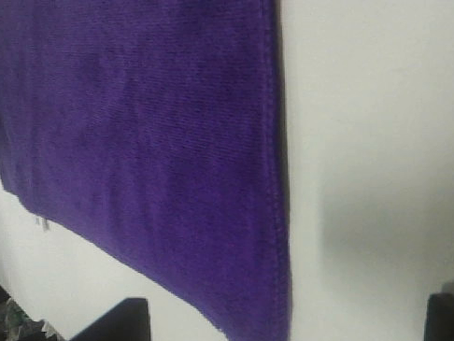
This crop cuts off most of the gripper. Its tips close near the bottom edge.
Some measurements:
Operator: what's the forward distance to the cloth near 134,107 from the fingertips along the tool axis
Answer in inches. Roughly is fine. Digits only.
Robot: 4
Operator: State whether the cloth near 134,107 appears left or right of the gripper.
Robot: left
